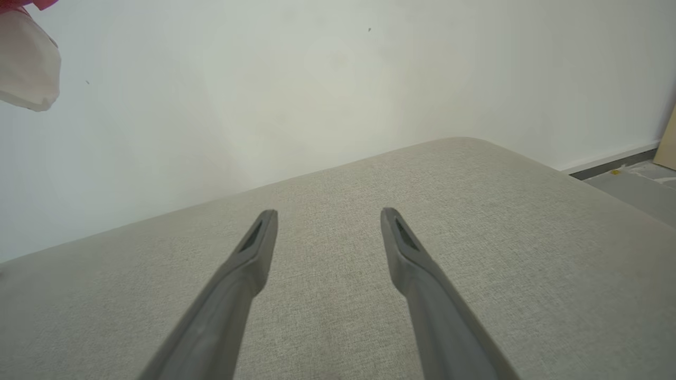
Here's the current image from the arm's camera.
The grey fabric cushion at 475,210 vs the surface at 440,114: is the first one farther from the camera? No
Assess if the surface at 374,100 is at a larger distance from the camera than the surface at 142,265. Yes
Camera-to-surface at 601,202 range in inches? 9.6 inches
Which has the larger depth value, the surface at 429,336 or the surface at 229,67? The surface at 229,67
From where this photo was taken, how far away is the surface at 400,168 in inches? 15.2 inches
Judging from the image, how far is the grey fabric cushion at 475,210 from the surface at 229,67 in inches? 20.5 inches
